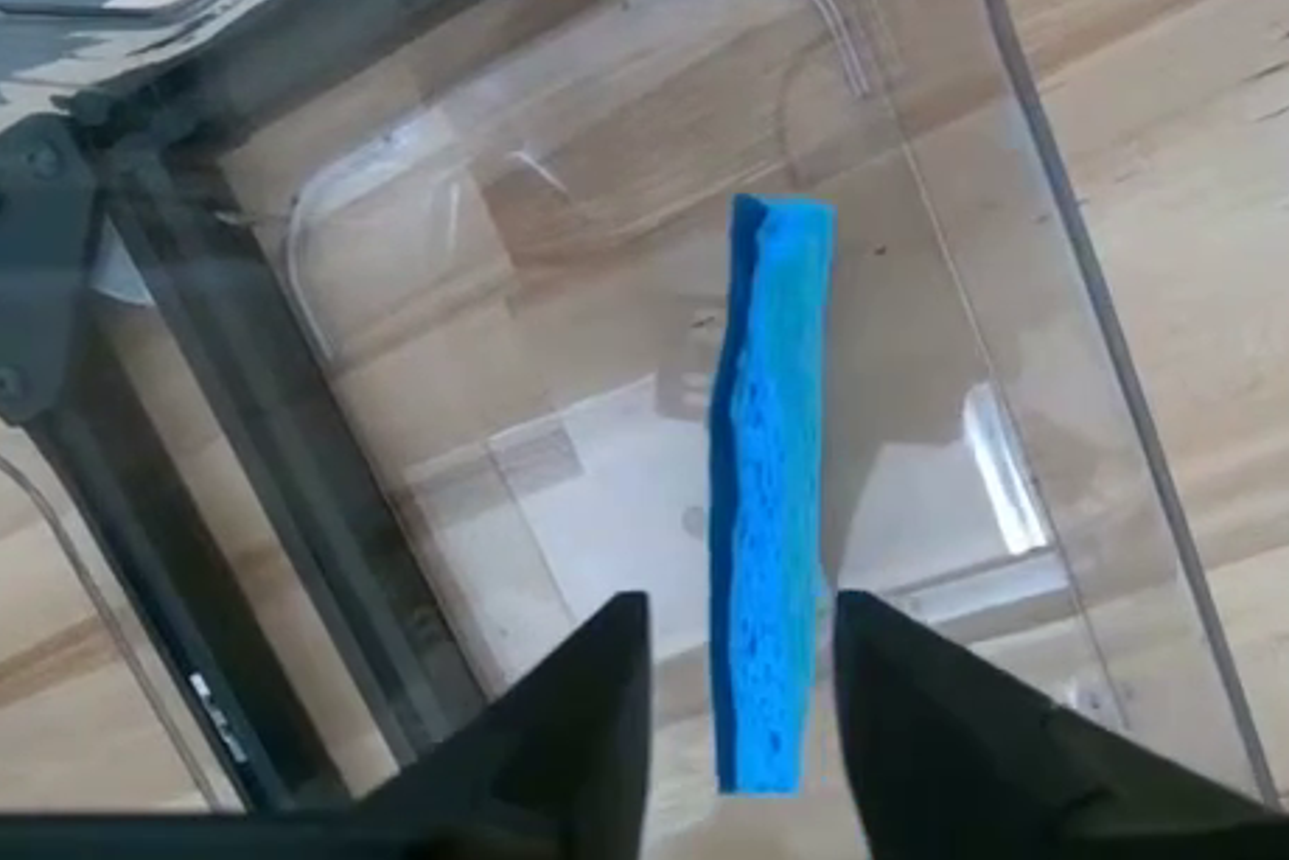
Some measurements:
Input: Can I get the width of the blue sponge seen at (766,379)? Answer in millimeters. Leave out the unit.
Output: 18
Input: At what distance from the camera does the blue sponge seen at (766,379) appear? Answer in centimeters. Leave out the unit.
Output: 14.3
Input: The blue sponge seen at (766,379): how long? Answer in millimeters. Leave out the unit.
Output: 100
